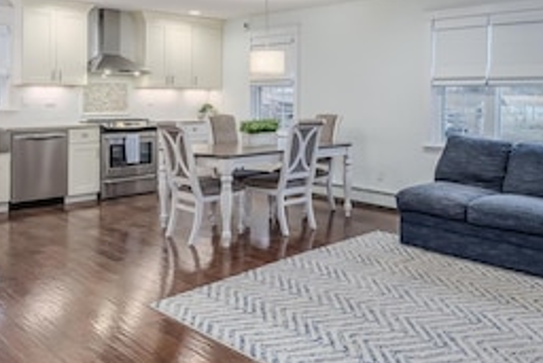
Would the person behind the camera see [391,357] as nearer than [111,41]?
Yes

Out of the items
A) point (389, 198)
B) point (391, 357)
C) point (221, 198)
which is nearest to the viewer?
point (391, 357)

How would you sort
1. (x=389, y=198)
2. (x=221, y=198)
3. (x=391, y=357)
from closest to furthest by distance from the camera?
(x=391, y=357), (x=221, y=198), (x=389, y=198)

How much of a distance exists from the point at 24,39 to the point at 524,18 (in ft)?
17.7

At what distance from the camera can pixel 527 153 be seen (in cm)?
443

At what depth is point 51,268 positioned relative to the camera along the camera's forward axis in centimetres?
426

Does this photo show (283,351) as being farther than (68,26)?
No

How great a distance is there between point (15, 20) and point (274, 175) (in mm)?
3497

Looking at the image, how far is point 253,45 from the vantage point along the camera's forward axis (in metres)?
7.48

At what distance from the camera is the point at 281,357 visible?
281 centimetres

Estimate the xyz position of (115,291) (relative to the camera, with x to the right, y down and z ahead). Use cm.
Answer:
(-98, 67, 374)

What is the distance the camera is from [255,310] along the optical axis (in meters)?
3.35

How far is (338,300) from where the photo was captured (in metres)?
3.47

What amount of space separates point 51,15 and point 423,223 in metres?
4.91

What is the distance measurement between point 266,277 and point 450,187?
1759 millimetres

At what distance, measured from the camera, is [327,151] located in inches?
223

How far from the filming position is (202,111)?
812cm

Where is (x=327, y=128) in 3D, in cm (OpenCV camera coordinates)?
(66, -64, 614)

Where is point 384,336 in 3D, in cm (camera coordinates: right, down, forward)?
(61, 79, 299)

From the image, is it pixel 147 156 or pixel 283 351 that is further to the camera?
pixel 147 156

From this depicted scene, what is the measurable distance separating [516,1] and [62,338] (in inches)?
178

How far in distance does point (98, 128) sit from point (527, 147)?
4740mm

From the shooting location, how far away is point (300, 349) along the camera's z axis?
113 inches
